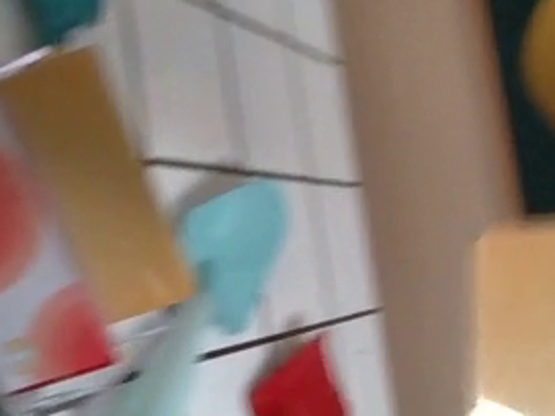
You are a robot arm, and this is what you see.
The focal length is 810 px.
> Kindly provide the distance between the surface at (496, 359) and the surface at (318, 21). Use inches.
21.3 inches
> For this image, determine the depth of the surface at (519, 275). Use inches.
5.3 inches
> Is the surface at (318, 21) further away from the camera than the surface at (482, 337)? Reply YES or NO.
YES
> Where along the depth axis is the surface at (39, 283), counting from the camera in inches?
9.0 inches
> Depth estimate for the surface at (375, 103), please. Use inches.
28.3 inches
